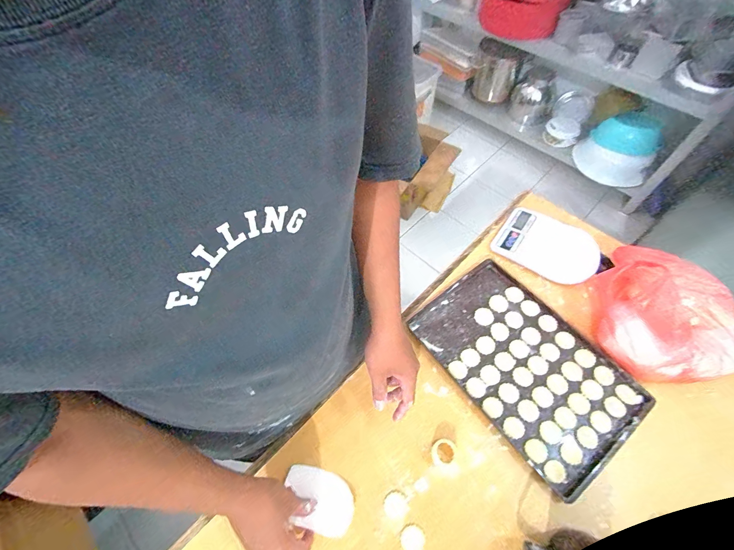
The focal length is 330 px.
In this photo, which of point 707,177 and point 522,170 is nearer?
point 707,177

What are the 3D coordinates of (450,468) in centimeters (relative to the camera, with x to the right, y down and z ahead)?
(13.5, 31.3, 53.5)

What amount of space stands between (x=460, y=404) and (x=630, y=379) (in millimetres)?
309

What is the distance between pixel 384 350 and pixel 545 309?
37.4 cm

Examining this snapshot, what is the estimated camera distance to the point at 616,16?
1317 millimetres

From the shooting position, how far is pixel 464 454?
0.546 m

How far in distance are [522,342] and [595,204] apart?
5.374ft

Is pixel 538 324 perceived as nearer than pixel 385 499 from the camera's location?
No

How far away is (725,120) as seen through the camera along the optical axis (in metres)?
1.296

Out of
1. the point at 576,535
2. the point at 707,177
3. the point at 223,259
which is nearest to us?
the point at 223,259

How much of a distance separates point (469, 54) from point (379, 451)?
77.41 inches

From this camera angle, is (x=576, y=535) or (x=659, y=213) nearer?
(x=576, y=535)

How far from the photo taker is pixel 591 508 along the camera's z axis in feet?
1.694

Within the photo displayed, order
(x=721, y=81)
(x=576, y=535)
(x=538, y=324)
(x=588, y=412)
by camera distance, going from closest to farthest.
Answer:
(x=576, y=535) < (x=588, y=412) < (x=538, y=324) < (x=721, y=81)

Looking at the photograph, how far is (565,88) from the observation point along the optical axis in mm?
1684

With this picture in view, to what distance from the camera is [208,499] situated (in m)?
0.398

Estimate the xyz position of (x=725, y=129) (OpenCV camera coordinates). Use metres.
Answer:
(1.401, -0.569, 1.291)

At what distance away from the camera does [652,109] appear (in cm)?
144.7

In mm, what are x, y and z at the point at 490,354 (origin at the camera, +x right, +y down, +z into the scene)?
(231, 149, 620)

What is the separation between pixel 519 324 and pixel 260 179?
0.601 meters

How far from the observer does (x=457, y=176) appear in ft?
5.926

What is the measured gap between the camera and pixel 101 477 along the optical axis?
1.054 ft

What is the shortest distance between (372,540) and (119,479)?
36.6cm
